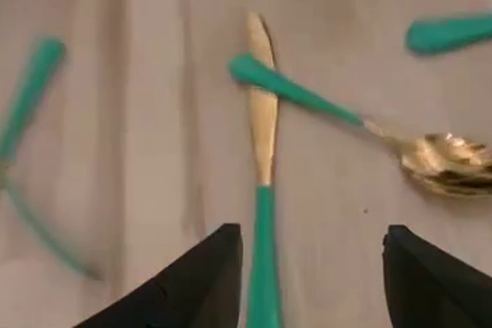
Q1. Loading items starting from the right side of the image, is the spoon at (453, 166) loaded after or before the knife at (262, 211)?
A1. before

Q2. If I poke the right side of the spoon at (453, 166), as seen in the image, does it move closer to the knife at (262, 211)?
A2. yes

